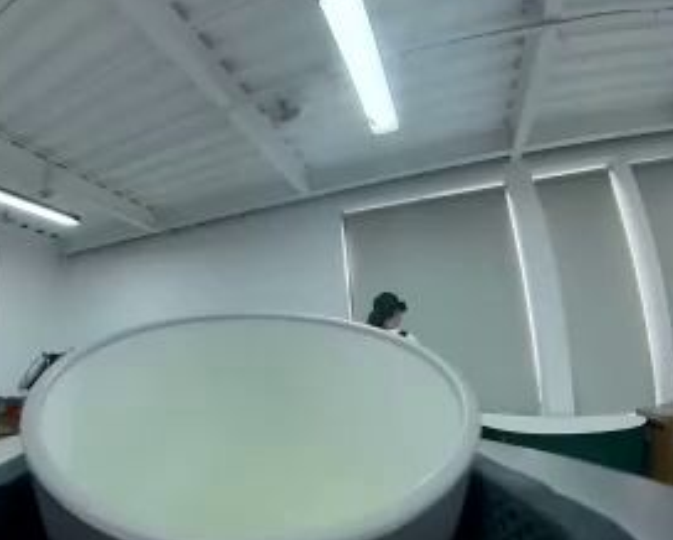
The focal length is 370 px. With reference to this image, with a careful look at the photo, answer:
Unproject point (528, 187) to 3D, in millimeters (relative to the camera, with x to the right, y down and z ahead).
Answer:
(2224, -911, 4184)

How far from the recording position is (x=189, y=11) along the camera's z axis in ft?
6.662

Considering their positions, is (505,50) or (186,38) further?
(505,50)

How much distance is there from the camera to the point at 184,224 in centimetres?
490.9

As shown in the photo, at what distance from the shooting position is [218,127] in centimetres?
334.1

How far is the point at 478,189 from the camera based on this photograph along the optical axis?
14.609 feet

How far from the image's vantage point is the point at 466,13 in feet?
7.924

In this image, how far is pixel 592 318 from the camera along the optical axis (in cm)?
381.8

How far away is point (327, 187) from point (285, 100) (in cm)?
196.4

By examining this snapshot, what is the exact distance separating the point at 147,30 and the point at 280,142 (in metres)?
1.951

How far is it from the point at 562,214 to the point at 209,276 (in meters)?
4.495

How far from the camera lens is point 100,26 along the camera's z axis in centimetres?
193.1

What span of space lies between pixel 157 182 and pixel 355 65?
3077 millimetres

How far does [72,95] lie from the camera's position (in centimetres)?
247.6

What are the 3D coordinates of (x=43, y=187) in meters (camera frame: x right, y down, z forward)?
(-3.377, -0.959, 3.429)

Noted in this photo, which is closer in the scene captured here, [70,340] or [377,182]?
[377,182]

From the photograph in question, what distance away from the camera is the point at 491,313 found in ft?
13.656

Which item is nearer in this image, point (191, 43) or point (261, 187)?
point (191, 43)

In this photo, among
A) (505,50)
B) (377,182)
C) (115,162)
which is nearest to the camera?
(505,50)

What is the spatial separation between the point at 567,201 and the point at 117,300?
20.885 feet

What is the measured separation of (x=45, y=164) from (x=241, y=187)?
2.413 metres

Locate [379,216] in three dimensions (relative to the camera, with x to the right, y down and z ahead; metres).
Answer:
(0.549, -0.656, 4.703)

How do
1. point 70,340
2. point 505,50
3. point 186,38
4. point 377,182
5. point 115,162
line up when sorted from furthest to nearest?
1. point 70,340
2. point 377,182
3. point 115,162
4. point 505,50
5. point 186,38
